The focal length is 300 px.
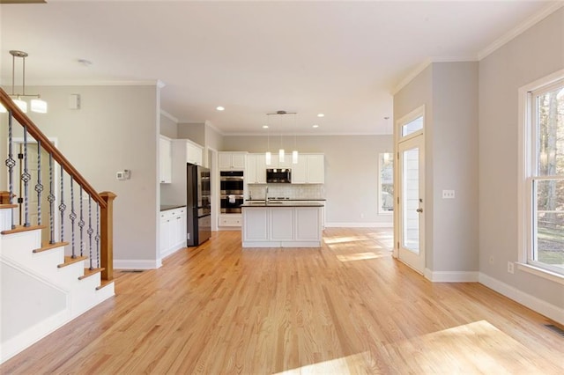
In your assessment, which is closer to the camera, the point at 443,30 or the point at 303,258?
the point at 443,30

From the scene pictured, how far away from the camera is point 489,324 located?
2.65 m

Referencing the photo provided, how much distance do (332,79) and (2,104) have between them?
388 centimetres

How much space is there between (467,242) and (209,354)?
3.38 metres

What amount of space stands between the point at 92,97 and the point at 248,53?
271 cm

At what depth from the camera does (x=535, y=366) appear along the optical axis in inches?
79.7

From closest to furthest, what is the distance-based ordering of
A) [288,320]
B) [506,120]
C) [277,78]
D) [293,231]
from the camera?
[288,320] → [506,120] → [277,78] → [293,231]

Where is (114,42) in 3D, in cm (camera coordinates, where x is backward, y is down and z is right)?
(-344, -166, -192)

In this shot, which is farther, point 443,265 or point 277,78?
point 277,78

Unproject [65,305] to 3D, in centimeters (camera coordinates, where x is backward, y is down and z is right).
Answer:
(-273, 108, -197)

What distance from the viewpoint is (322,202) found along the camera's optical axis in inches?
361

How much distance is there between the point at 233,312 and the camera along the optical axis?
295cm

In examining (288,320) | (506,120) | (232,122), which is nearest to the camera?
(288,320)

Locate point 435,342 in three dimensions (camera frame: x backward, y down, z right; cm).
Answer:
(-235, 121, 120)

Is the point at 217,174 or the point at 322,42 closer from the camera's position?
the point at 322,42

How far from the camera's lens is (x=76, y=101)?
459cm

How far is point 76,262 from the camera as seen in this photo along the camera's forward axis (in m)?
2.90

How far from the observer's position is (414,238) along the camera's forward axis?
14.8 ft

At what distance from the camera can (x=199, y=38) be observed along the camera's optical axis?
3.32 meters

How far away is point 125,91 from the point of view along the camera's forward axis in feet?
15.3

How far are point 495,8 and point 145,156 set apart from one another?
15.3 ft

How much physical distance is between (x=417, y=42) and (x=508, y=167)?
1738 millimetres

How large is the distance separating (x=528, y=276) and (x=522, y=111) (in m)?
1.70
